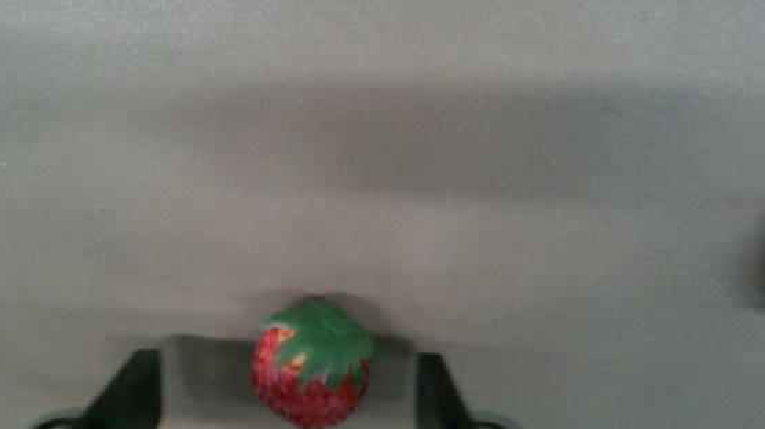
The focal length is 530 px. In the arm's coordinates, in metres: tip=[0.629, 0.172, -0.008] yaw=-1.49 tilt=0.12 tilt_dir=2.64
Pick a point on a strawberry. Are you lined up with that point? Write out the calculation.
Strawberry: pixel (314, 351)
Spot straight below the gripper: (293, 371)
Error right in the picture ≈ 0.009 m
Error up in the picture ≈ 0.021 m
Picture right, in the arm's axes = (cos(yaw), sin(yaw)) = (cos(-1.49), sin(-1.49)) = (0.081, -0.997)
Picture up, in the arm's axes = (-sin(yaw), cos(yaw)) = (0.997, 0.081)
Move = error right × picture right + error up × picture up = 0.009 × (0.081, -0.997) + 0.021 × (0.997, 0.081) = (0.022, -0.007) m
New position = tip + move = (0.629, 0.172) + (0.022, -0.007) = (0.651, 0.165) m
Length of the move = √(0.022² + (-0.007)²) = 0.023 m
Lined up (within 0.02 m)? 0.023 ≥ 0.02, so no
